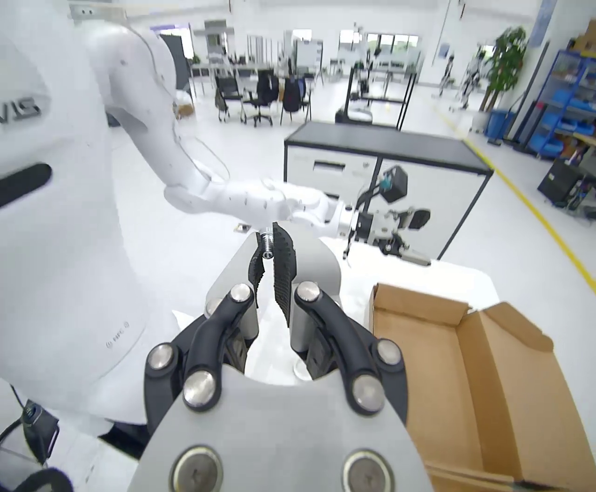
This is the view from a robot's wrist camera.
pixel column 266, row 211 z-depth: 46cm
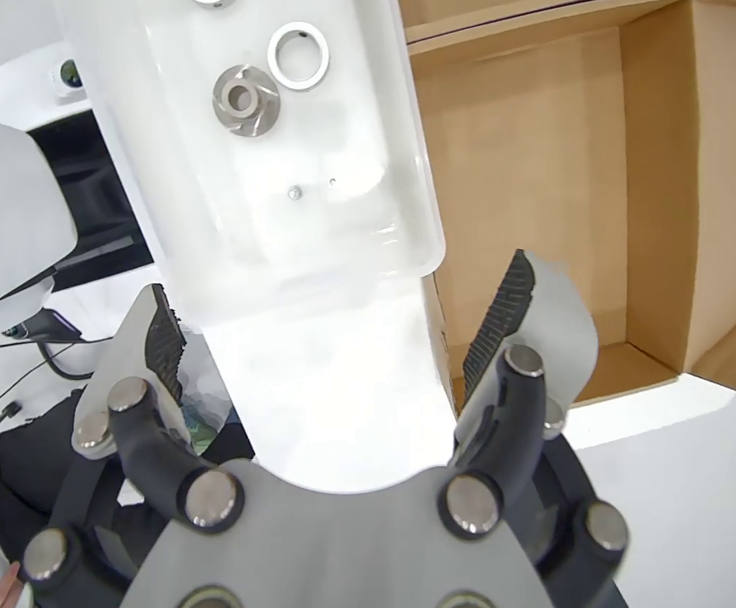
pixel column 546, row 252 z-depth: 34cm
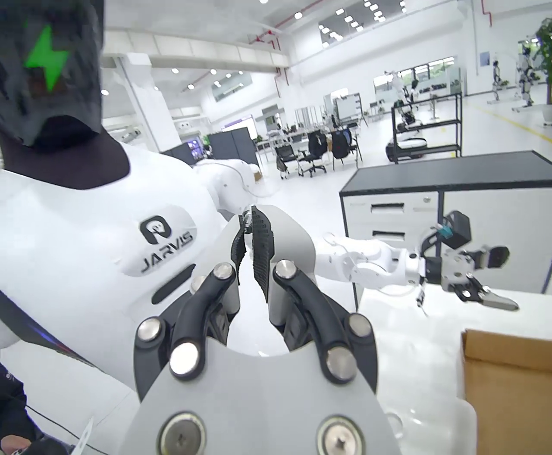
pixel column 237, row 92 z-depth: 600cm
